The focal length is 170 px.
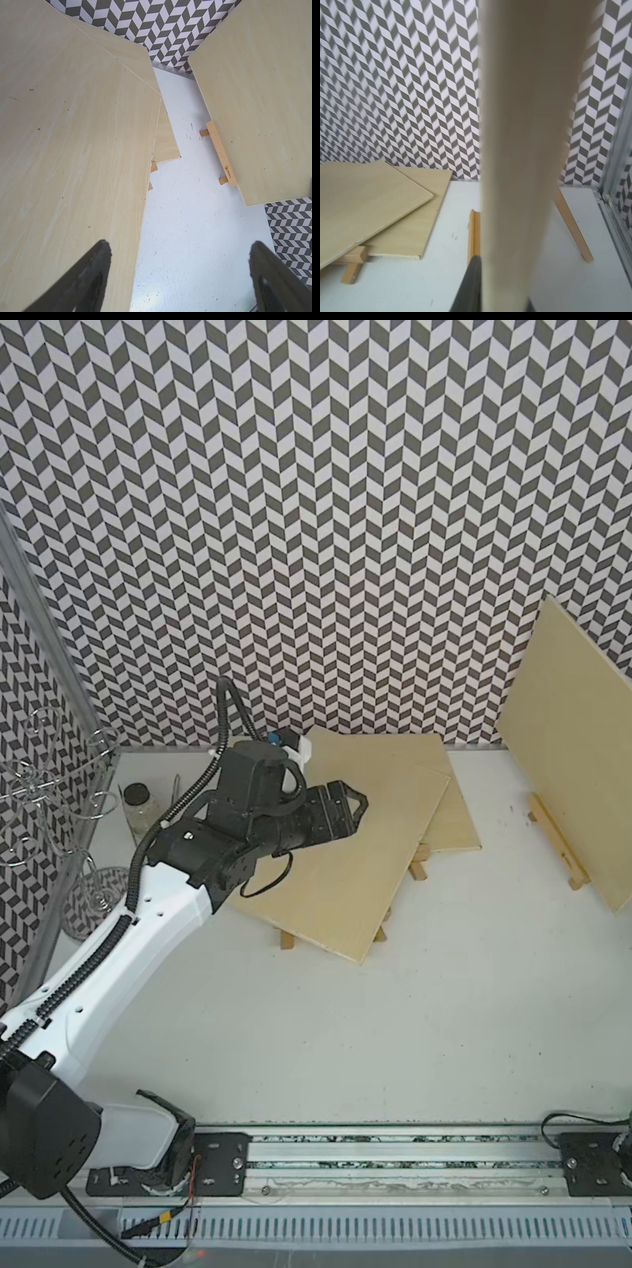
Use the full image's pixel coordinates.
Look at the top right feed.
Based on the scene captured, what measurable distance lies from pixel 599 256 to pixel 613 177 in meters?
0.21

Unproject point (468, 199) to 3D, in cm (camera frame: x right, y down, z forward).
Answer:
(-1.9, 11.5, 48.8)

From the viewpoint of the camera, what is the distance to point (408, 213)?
0.44 m

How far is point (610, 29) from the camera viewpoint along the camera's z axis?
338mm

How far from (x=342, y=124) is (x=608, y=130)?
780 mm

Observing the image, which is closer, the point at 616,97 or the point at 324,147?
the point at 616,97

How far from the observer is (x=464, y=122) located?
0.50m

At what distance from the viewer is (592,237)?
37.9 cm

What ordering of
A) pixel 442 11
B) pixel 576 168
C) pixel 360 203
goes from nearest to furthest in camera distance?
pixel 442 11 → pixel 360 203 → pixel 576 168

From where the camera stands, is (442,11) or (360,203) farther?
(360,203)

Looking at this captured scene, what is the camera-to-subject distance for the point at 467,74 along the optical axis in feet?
1.41

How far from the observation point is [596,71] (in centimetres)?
37.7

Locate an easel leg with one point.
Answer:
(572, 230)

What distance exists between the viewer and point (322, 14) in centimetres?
42.4

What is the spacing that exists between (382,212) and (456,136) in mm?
272

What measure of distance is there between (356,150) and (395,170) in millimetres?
182

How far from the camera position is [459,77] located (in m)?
0.44

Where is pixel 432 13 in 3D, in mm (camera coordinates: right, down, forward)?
(-97, -291, 387)
